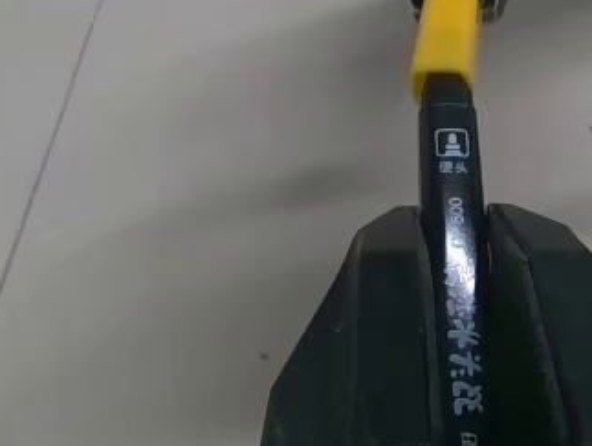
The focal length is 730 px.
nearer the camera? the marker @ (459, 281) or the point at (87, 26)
the marker @ (459, 281)
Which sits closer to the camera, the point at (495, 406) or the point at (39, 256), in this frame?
the point at (495, 406)
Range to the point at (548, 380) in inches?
about 2.5 inches
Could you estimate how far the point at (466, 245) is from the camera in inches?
about 3.4 inches
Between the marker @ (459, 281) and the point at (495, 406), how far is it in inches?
about 0.6 inches
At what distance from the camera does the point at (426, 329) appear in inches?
about 2.7 inches
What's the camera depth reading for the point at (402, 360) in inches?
about 2.6 inches
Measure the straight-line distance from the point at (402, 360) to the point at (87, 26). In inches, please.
about 13.8 inches
